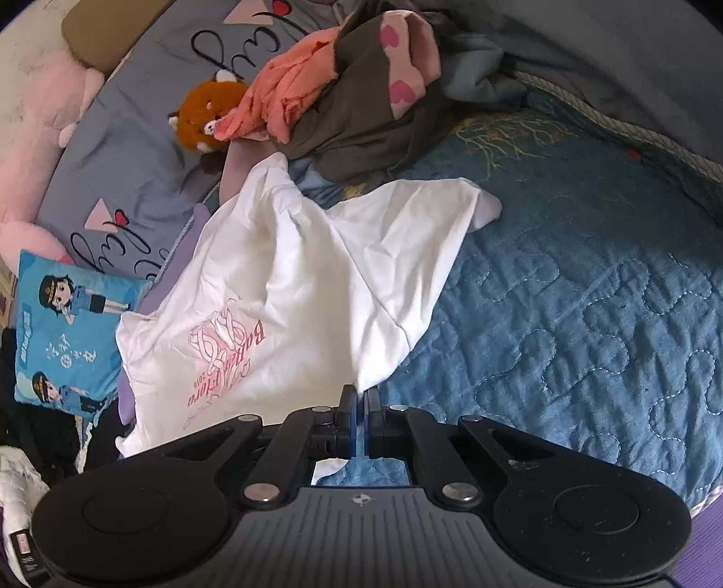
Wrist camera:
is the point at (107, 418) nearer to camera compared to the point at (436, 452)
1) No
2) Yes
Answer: 1
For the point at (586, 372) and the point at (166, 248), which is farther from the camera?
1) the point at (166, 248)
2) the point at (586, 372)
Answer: 1
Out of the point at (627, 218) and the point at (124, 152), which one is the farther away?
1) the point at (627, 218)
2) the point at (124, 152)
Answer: 2
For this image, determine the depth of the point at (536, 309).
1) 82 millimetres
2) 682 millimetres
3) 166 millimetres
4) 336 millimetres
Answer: 3
